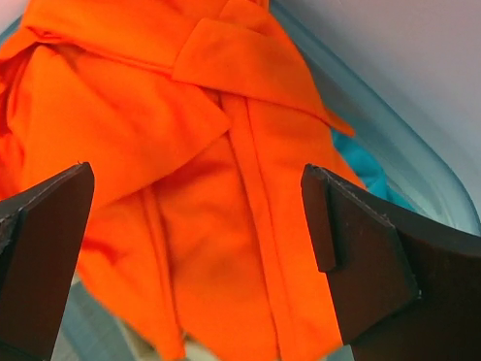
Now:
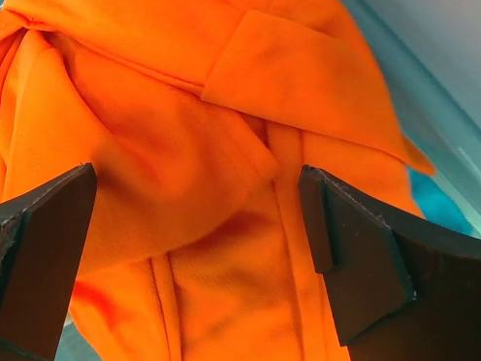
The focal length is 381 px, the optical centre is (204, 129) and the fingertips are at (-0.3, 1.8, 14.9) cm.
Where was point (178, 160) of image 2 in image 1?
[157, 120]
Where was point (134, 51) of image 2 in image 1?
[122, 48]
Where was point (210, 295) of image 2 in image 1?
[189, 223]
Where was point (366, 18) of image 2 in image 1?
[293, 27]
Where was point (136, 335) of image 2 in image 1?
[133, 265]
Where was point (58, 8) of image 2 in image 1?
[65, 22]
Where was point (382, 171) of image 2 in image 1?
[308, 125]
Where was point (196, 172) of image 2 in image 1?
[170, 127]
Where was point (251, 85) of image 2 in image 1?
[207, 67]
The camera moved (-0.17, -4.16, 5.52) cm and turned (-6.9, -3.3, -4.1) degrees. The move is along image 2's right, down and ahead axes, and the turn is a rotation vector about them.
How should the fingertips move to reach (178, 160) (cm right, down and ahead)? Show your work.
In image 1: (157, 120)
Lens distortion: small
With the camera's turn undone = (157, 120) rotated by (6.9, 3.3, 4.1) degrees = (181, 71)
Disparity in y = 71 − 160 = -89 px
Pixels from centre = 71 − 129 = -58 px
Depth = (focal length × move down − pixels from centre × move ahead) ÷ disparity = (381 × (-4.16) − (-58) × 5.52) ÷ (-89) = (-1584.96 − (-320.16)) ÷ (-89) = -1264.8 ÷ (-89) = 14.2 cm
Right of the camera = (x − centre x) × depth ÷ focal length = (178 − 204) × 14.2 ÷ 381 = -1.0 cm
Down from the camera = (y − centre y) × depth ÷ focal length = (160 − 129) × 14.2 ÷ 381 = 1.2 cm
From the fingertips = (right, down, depth) − fingertips = (-1.0, 1.2, 14.2) − (-0.3, 1.8, 14.9) = (-0.7, -0.6, -0.7) cm
Between the fingers? yes
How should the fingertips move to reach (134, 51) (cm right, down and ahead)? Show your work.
In image 1: (122, 48)
Lens distortion: small
With the camera's turn undone = (122, 48) rotated by (6.9, 3.3, 4.1) degrees = (150, -5)
Disparity in y = -5 − 51 = -56 px
Pixels from centre = -5 − 129 = -134 px
Depth = (focal length × move down − pixels from centre × move ahead) ÷ disparity = (381 × (-4.16) − (-134) × 5.52) ÷ (-56) = (-1584.96 − (-739.68)) ÷ (-56) = -845.28 ÷ (-56) = 15.1 cm
Right of the camera = (x − centre x) × depth ÷ focal length = (134 − 204) × 15.1 ÷ 381 = -2.8 cm
Down from the camera = (y − centre y) × depth ÷ focal length = (51 − 129) × 15.1 ÷ 381 = -3.1 cm
From the fingertips = (right, down, depth) − fingertips = (-2.8, -3.1, 15.1) − (-0.3, 1.8, 14.9) = (-2.5, -4.9, 0.2) cm
Between the fingers? no
